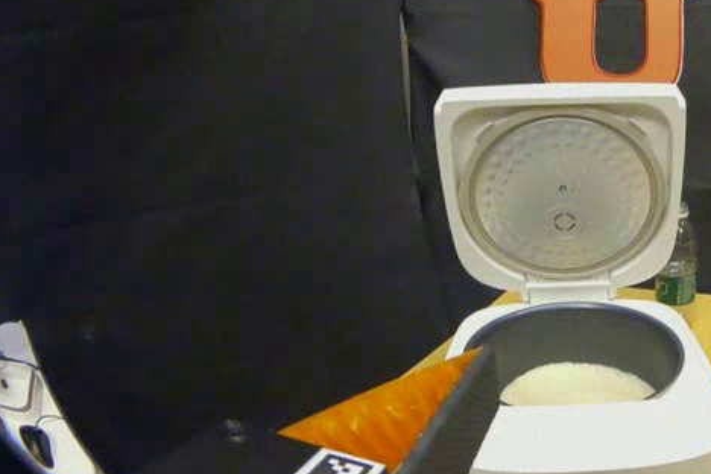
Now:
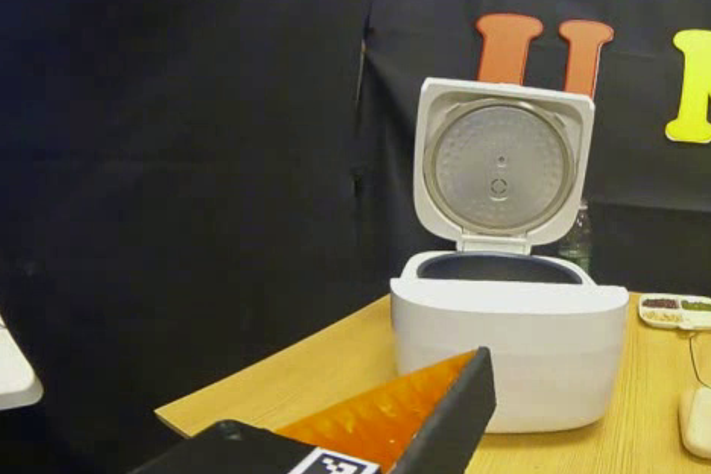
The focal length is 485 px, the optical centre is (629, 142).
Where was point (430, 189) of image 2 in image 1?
[473, 233]
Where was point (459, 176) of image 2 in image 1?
[509, 215]
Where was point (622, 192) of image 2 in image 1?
out of view
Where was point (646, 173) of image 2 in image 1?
out of view
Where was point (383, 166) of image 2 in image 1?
hidden
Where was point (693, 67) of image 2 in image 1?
out of view
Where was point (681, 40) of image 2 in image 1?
out of view
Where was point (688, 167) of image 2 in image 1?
out of view
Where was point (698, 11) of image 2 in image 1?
out of view
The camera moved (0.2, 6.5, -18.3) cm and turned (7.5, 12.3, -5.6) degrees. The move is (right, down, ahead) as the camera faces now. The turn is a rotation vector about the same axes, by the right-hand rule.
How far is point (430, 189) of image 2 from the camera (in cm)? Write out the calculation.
In image 1: (473, 233)
Lens distortion: too large to triangulate
Depth ≈ 58.0 cm
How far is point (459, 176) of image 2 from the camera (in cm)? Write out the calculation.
In image 1: (509, 215)
Lens distortion: too large to triangulate
Depth ≈ 59.5 cm
